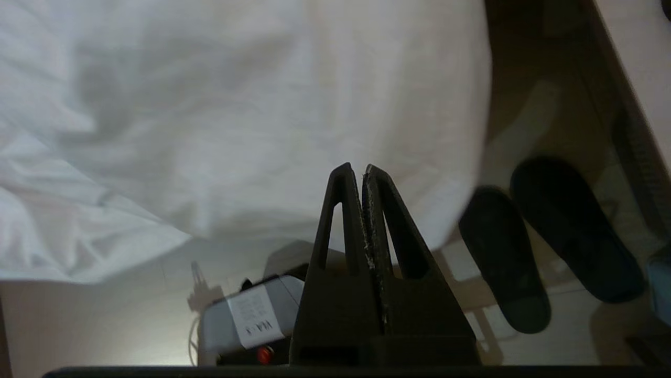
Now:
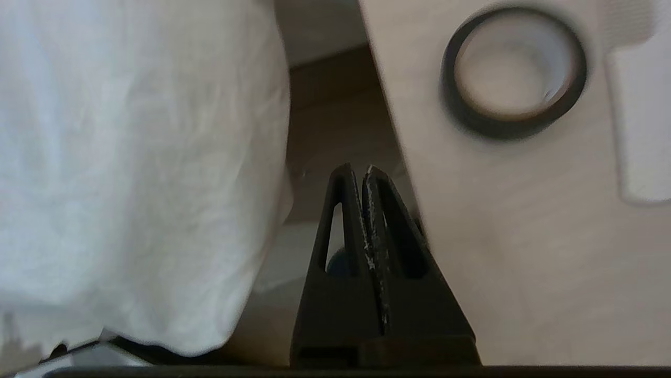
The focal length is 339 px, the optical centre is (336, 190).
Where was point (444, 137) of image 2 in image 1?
out of view
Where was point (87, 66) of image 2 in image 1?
[387, 38]
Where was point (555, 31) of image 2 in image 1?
out of view
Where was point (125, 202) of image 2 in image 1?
[395, 139]
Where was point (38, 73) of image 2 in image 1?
[354, 48]
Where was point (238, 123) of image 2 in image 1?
[473, 67]
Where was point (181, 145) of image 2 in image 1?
[436, 90]
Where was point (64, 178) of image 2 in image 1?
[357, 125]
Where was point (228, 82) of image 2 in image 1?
[468, 34]
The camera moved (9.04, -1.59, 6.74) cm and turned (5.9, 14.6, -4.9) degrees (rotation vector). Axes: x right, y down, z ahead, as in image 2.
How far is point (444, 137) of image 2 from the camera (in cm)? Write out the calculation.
In image 1: out of view, so can't triangulate
Depth ≈ 17.6 cm
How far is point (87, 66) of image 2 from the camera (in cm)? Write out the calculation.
In image 1: (387, 38)
Lens distortion: small
With the camera's turn undone = (387, 38) rotated by (-5.9, -14.6, 4.9) degrees = (311, 81)
Disparity in x = 311 − 87 = 224 px
Pixels from centre = 311 − 336 = -25 px
Depth = (focal length × move right − pixels from centre × move ahead) ÷ disparity = (339 × 9.04 − (-25) × 6.74) ÷ 224 = (3064.56 − (-168.5)) ÷ 224 = 3233.06 ÷ 224 = 14.4 cm
